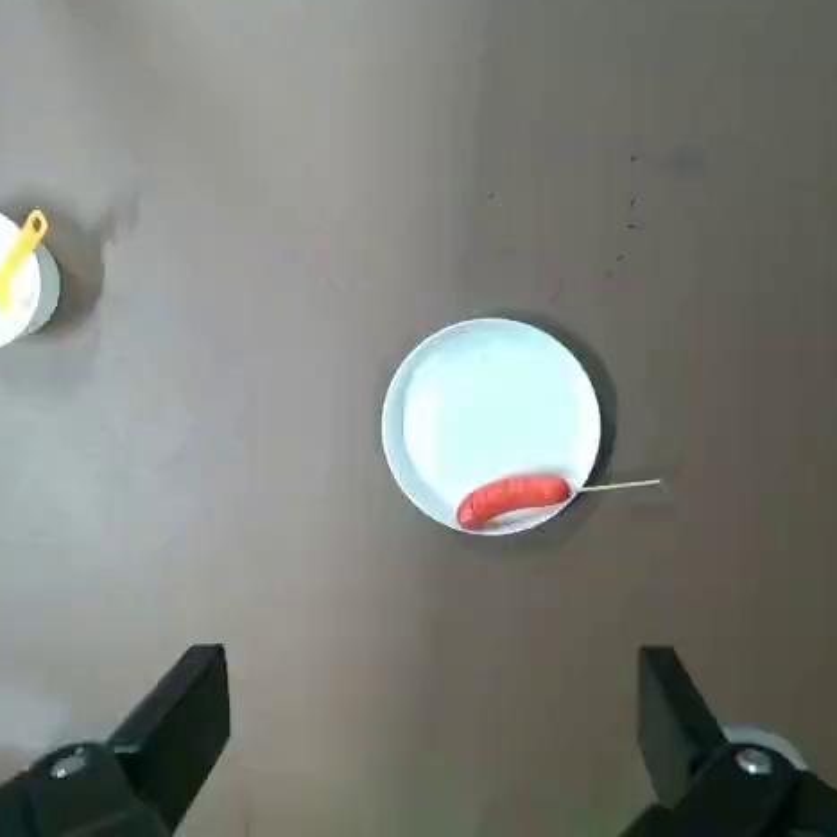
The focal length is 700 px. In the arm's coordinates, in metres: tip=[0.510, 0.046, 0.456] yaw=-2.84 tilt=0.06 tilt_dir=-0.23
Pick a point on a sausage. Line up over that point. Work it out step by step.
Sausage: at (538, 488)
Spot straight below the gripper: (494, 428)
Error right in the picture ≈ 0.037 m
Error up in the picture ≈ -0.047 m
Picture right, in the arm's axes = (cos(yaw), sin(yaw)) = (cos(-2.84), sin(-2.84)) = (-0.955, -0.297)
Picture up, in the arm's axes = (-sin(yaw), cos(yaw)) = (0.297, -0.955)
Move = error right × picture right + error up × picture up = 0.037 × (-0.955, -0.297) + (-0.047) × (0.297, -0.955) = (-0.049, 0.034) m
Goal = tip + move = (0.510, 0.046) + (-0.049, 0.034) = (0.461, 0.080) m
Distance to move = √((-0.049)² + 0.034²) = 0.060 m
Lined up before moving (within 0.02 m)? 0.060 ≥ 0.02, so no
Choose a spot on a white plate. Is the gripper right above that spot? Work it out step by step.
White plate: at (491, 398)
Spot straight below the gripper: (494, 428)
Error right in the picture ≈ -0.002 m
Error up in the picture ≈ 0.026 m
Picture right, in the arm's axes = (cos(yaw), sin(yaw)) = (cos(-2.84), sin(-2.84)) = (-0.955, -0.297)
Picture up, in the arm's axes = (-sin(yaw), cos(yaw)) = (0.297, -0.955)
Move = error right × picture right + error up × picture up = -0.002 × (-0.955, -0.297) + 0.026 × (0.297, -0.955) = (0.010, -0.024) m
Goal = tip + move = (0.510, 0.046) + (0.010, -0.024) = (0.520, 0.022) m
Distance to move = √(0.010² + (-0.024)²) = 0.026 m
Lined up (within 0.02 m)? 0.026 ≥ 0.02, so no
